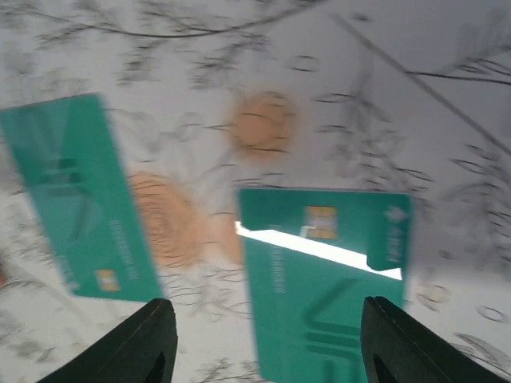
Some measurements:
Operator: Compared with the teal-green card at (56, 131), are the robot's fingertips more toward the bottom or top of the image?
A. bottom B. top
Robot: A
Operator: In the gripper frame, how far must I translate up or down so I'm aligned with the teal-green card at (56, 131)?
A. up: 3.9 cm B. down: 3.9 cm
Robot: A
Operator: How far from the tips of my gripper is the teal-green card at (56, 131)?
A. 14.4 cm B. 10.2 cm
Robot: B
